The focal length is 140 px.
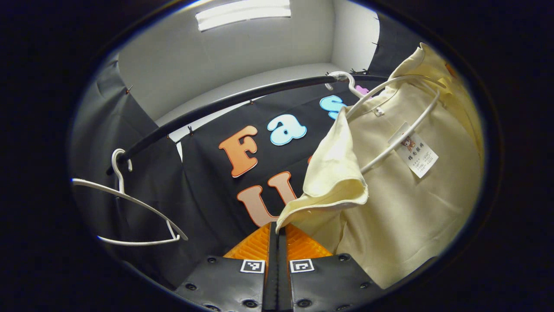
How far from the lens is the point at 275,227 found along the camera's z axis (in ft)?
0.394

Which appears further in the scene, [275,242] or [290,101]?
[290,101]

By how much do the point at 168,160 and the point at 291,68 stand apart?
2080mm

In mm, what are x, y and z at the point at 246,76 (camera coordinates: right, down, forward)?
(-454, -1330, 1672)

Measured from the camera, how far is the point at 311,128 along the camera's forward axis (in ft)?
2.732

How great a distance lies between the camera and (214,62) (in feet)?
3.986

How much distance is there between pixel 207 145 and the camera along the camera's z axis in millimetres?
857

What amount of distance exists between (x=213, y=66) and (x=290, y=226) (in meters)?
1.991

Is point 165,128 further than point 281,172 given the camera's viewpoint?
No

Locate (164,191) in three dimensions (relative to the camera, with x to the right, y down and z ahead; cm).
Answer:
(-57.4, 19.9, 51.0)

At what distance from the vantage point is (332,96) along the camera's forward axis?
918 millimetres

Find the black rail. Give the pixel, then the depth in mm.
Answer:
(225,102), 185 mm

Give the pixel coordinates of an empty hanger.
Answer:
(130, 208)

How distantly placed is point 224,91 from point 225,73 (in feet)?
1.009

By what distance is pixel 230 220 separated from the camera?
68.5cm

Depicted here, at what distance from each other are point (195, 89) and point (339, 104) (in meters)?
1.804

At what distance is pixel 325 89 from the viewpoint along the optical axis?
96.7 cm

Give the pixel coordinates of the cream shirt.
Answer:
[402, 195]

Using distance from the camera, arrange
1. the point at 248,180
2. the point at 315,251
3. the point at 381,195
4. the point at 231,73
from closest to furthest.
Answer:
1. the point at 315,251
2. the point at 381,195
3. the point at 248,180
4. the point at 231,73

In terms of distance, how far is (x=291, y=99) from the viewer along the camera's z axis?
37.50 inches
